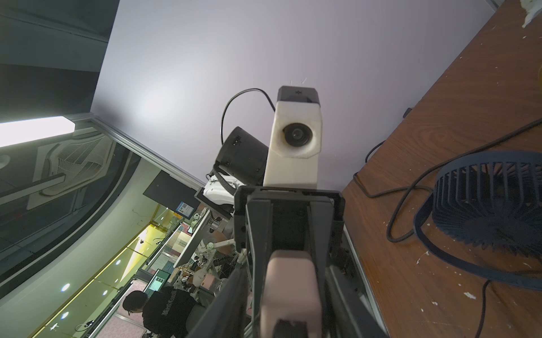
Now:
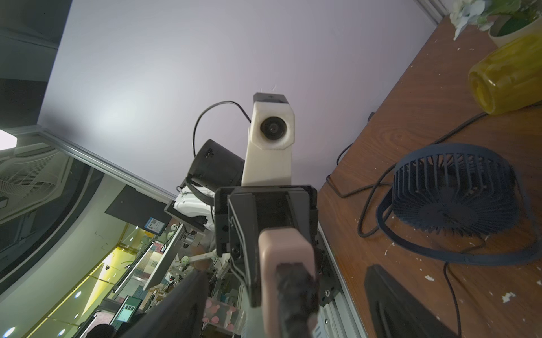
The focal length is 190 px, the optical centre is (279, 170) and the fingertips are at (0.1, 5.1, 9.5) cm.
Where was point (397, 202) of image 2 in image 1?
[440, 211]
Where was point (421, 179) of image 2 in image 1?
[473, 188]
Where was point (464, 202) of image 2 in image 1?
[525, 220]
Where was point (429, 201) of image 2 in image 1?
[480, 214]
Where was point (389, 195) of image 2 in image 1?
[430, 202]
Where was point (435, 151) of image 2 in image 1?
[491, 159]
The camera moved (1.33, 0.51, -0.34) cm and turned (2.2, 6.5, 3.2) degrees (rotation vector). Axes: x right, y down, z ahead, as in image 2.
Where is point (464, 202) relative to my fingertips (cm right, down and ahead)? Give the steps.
Same point in image 1: (525, 220)
Lens distortion: small, but non-square pixels can throw off triangulation
Depth by eye ~ 21.8 cm
Right of the camera ~ 21.2 cm
Down from the camera ~ 3.5 cm
From the fingertips = (right, down, depth) - fingertips = (21.2, 3.5, 21.8) - (0.1, 5.1, 9.5) = (21.1, -1.6, 12.3) cm
Between the fingers? no
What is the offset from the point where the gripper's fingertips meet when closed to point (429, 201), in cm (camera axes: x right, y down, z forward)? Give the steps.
Same point in image 1: (480, 214)
Lens distortion: small
With the camera's turn undone = (480, 214) rotated by (-2.2, -6.5, -3.2) degrees = (442, 207)
Shift in x = 442 - 429 = 13 px
Pixels from centre = 442 - 279 = 163 px
Depth = (focal length * move right - pixels from centre * move ahead) / shift = (190 * 1.33 - 163 * (-0.34)) / 13 = (252.7 - (-55.42)) / 13 = 308.12 / 13 = 23.7 cm
Right of the camera ~ 18.7 cm
Down from the camera ~ 3.7 cm
From the fingertips = (right, down, depth) - fingertips = (18.7, 3.7, 23.7) - (0.1, 5.1, 9.5) = (18.6, -1.4, 14.2) cm
Between the fingers? no
